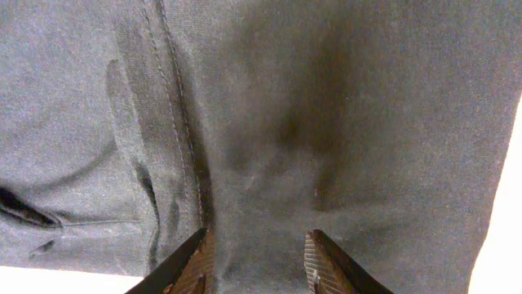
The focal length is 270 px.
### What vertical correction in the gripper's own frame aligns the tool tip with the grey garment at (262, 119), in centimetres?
up 2.6

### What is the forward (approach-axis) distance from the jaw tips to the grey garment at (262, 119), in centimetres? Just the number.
6.1

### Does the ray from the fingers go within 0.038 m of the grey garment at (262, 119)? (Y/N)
Y.

